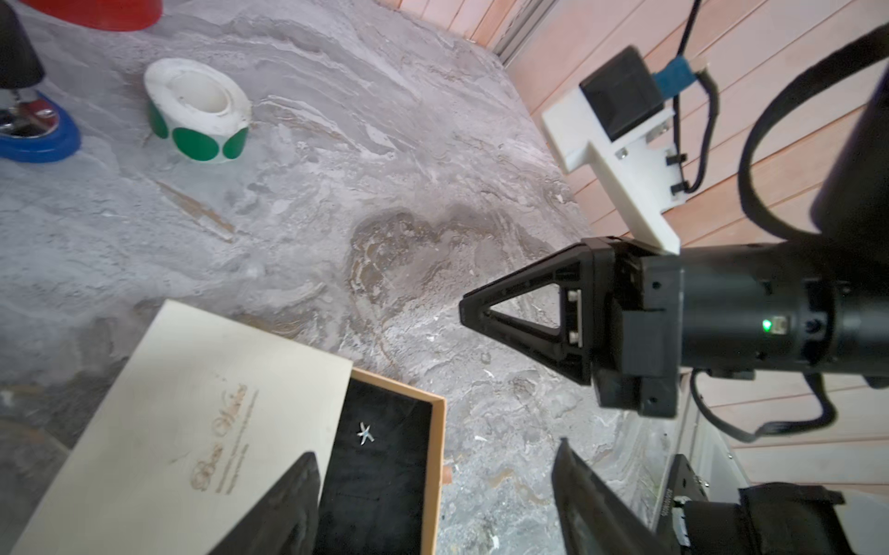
To center the pulled-out drawer at x=385, y=460 on the tool axis, the gripper moves 1 inch to the left and 4 inches down.
To reach the cream cardboard jewelry box at x=191, y=417, the hand has to go left.
The left/right gap between the gripper fingers and the small silver star-shaped earring at x=365, y=433 measures 2 inches to the left.
Ignoring sideways offset, the cream cardboard jewelry box at x=191, y=417 is ahead of the fingertips along the gripper's axis by 1 inch.
